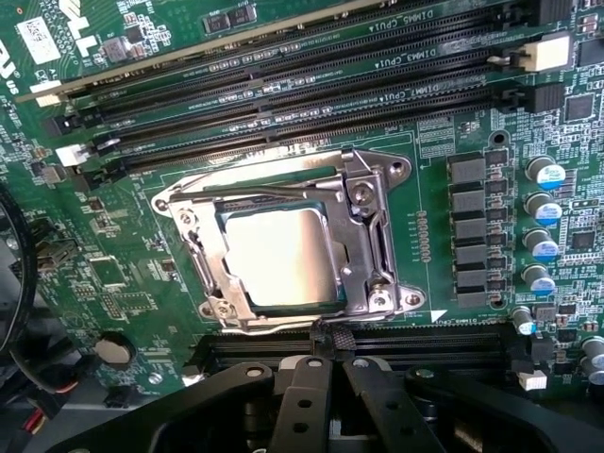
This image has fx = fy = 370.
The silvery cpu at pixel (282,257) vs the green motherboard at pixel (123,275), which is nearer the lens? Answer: The silvery cpu is nearer the lens.
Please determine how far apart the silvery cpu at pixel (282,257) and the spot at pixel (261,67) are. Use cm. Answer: Just about 6.8 cm.
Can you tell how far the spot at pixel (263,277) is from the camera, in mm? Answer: That's 152 mm.
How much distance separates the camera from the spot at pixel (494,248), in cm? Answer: It's roughly 13.5 cm from the lens.
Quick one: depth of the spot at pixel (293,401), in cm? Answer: The spot at pixel (293,401) sits about 8.5 cm away.
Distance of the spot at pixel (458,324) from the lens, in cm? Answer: Close to 15.5 cm.
